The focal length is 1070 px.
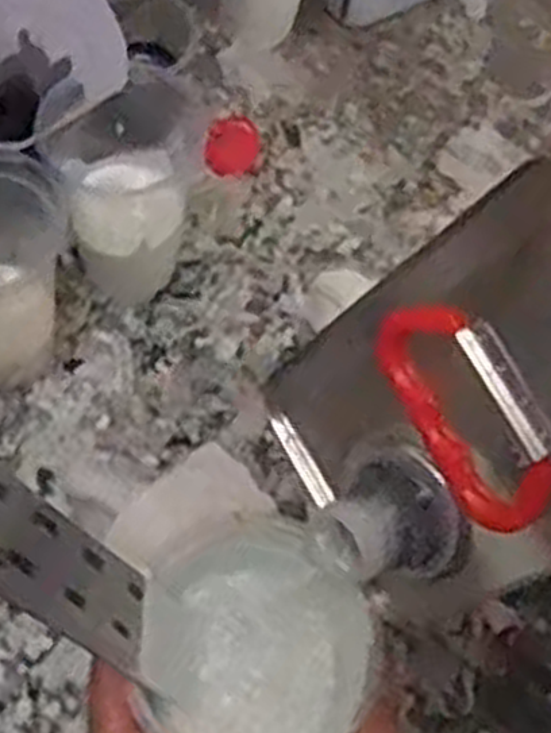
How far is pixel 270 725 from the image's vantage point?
389 millimetres

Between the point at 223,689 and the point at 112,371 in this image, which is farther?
the point at 112,371

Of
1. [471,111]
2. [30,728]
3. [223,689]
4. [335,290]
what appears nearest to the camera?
[223,689]

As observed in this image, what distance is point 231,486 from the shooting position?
1.840 feet

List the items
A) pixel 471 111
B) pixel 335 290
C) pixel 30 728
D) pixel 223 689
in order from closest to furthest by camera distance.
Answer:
pixel 223 689 < pixel 30 728 < pixel 335 290 < pixel 471 111

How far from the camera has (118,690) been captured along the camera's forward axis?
1.171ft

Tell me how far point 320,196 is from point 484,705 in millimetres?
315

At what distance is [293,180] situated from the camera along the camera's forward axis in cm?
70.2

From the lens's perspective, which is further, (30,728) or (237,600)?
(30,728)

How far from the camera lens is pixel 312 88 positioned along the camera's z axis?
0.737 meters

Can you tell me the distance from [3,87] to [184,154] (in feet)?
0.421

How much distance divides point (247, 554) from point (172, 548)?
11.1cm

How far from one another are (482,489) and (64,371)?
1.049ft

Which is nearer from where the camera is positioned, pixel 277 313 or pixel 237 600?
pixel 237 600

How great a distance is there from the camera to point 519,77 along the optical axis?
2.512 feet

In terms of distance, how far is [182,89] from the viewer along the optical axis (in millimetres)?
720

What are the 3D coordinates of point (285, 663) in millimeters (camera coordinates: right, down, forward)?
(2, 104, 399)

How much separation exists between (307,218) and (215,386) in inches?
5.39

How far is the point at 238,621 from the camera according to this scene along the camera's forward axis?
1.332ft

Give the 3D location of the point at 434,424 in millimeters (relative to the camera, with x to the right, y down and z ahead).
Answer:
(52, 18, 368)

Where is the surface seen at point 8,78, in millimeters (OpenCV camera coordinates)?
(-160, -173, 620)

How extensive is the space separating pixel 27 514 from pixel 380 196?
449mm

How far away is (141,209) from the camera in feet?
1.937
